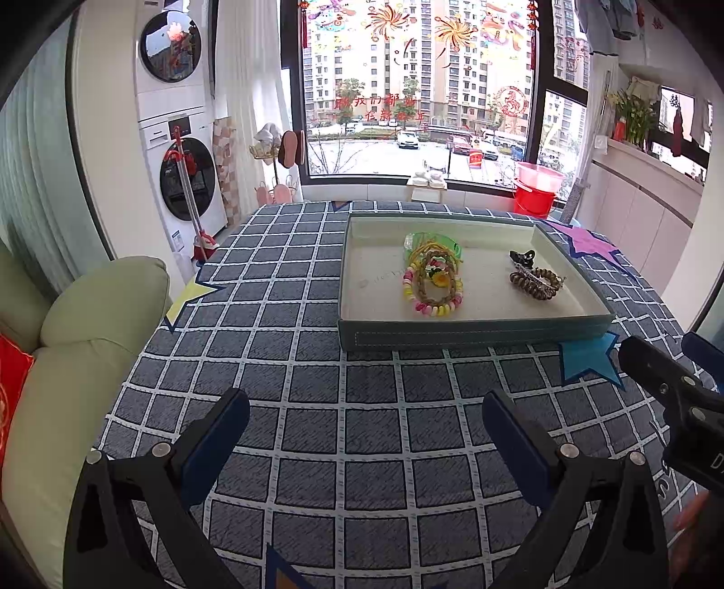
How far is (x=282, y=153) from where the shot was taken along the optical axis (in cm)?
147.6

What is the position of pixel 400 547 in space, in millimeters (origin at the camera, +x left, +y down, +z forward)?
(-20, 136, 117)

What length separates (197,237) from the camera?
1.13 metres

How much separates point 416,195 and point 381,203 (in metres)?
1.52

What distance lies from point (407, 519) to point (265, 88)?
217.6 cm

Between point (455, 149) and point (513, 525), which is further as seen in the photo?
point (455, 149)

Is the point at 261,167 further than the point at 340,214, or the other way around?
the point at 261,167

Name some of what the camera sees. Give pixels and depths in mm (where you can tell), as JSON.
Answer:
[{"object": "table", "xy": [316, 453], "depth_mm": 165}, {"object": "shallow teal tray", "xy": [474, 335], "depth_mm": 218}, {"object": "brown coil hair tie", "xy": [536, 281]}, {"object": "pastel bead bracelet", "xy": [434, 310]}, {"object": "pale green sofa", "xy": [68, 362]}]

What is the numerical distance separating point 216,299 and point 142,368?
0.385ft

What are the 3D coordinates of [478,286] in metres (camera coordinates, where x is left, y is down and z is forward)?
(-0.127, -0.026, 0.292)

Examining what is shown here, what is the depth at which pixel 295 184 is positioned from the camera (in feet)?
6.04

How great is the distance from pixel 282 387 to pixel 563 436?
225mm

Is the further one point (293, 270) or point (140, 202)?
point (140, 202)

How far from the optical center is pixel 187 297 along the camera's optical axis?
0.29 meters

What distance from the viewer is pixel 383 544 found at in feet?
0.39

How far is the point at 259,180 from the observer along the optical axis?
169.8 centimetres

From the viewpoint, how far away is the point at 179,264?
1.03m

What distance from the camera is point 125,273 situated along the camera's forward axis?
0.44 metres
